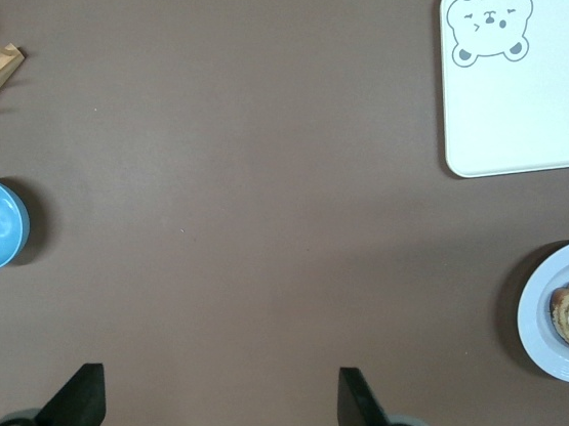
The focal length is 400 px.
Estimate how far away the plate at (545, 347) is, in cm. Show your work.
Actual size ≈ 16.5 cm
Opposite edges: (544, 260), (544, 370)
Apparent size = 370 − 260 = 110 px
Distance = focal length × actual size / apparent size = 400 × 16.5 / 110 = 60.0 cm
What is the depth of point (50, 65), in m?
0.57
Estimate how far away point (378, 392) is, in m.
0.62
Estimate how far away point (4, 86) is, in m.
0.57
